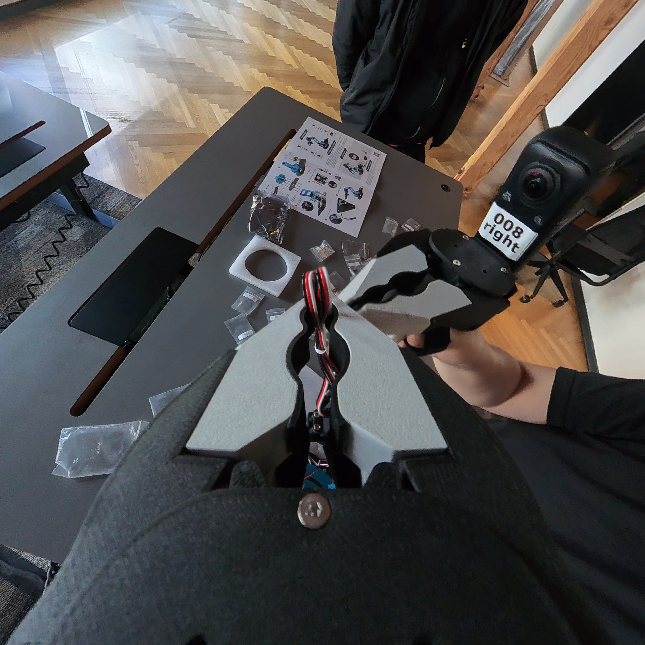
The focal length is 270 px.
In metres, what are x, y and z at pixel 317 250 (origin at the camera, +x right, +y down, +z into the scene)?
(-0.012, -0.173, 0.649)

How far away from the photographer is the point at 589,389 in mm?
363

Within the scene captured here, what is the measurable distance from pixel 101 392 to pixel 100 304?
0.527 ft

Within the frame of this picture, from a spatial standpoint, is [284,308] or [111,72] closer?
[284,308]

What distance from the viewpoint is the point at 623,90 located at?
337.4 centimetres

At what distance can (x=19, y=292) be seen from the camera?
1392 millimetres

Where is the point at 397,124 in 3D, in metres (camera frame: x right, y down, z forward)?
(0.262, -0.696, 0.949)

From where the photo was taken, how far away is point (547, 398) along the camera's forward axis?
0.379 m

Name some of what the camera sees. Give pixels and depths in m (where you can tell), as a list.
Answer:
- larger clear bag [93,446]
- dark grey table [175,217]: 0.601 m
- black coat [419,70]: 0.824 m
- instruction sheet [324,177]: 0.774 m
- black foil bag [267,217]: 0.643 m

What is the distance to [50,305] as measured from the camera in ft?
1.520

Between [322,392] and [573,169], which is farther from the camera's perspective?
[322,392]

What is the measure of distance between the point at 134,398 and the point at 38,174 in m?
1.140

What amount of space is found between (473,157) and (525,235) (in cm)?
311.1

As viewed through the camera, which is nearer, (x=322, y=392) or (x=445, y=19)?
(x=322, y=392)

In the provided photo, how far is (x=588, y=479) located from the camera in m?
0.338

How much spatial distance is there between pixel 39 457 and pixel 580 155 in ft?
2.123

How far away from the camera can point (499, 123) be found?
2344 mm

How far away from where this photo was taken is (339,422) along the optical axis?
71mm
